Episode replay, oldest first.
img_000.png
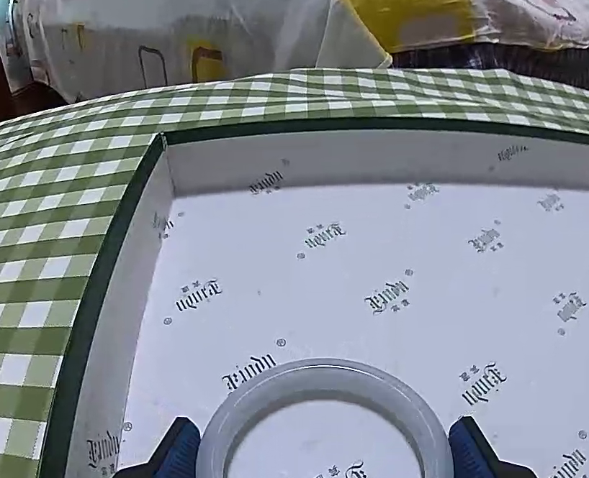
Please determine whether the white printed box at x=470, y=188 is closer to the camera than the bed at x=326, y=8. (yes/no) yes
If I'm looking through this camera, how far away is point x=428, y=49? 47.1 cm, roughly.
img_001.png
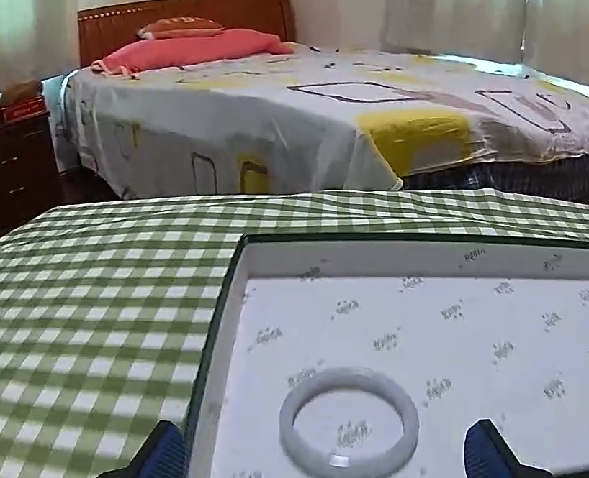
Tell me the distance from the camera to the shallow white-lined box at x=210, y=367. The depth is 21.6 cm.
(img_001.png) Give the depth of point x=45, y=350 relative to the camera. It's about 26.9 cm away.
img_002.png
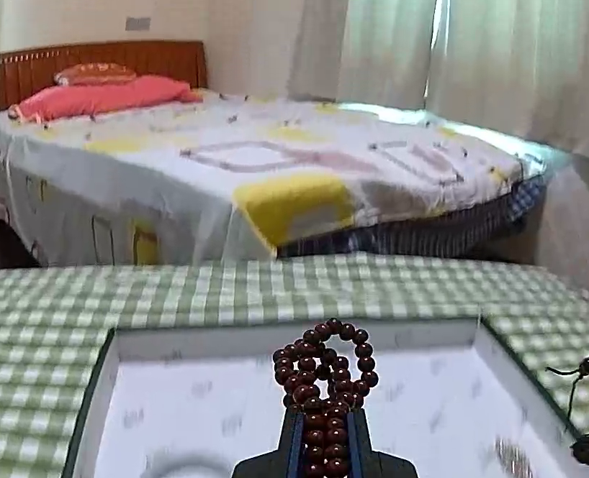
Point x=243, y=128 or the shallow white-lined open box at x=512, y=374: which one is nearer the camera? The shallow white-lined open box at x=512, y=374 is closest.
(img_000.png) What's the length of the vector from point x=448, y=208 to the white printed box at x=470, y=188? About 2.4 cm, straight-line.
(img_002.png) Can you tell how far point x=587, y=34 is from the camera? It's 126.1 cm away.
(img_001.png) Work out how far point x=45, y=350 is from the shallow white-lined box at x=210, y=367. 14.2 cm or so.
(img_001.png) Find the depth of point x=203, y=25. Roughly 207.0 cm from the viewpoint.
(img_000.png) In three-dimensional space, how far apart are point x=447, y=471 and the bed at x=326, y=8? Estimated: 40.7 cm.
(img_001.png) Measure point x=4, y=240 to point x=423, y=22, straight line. Estimated: 199.7 cm.
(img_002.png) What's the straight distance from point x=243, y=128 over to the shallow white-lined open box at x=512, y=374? About 103.7 cm.
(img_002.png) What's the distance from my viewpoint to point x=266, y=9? 240.0 cm.
